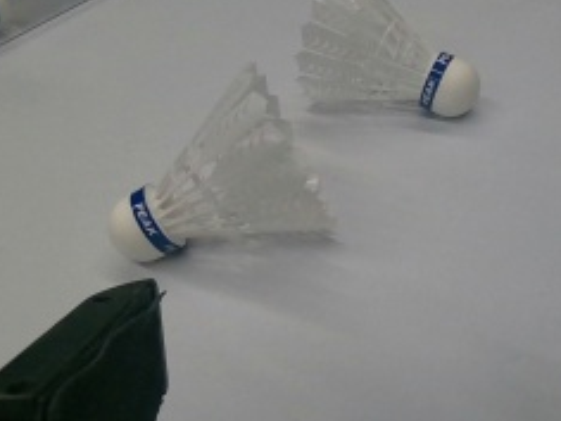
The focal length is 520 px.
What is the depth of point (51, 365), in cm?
6.3
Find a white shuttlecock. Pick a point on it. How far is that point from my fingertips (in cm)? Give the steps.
Where the fingertips would meet: at (375, 298), depth ≈ 11.2 cm
White shuttlecock: at (364, 60), depth ≈ 22.9 cm
Ahead = object depth - fingertip depth = 22.9 - 11.2 = 11.7 cm
Right of the fingertips ≈ 0.5 cm
Down from the fingertips ≈ -9.9 cm
Total distance = √(ahead² + right² + down²) = √(11.7² + 0.5² + (-9.9)²) = 15.3 cm
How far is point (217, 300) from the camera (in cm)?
18.1
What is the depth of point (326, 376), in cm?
15.6
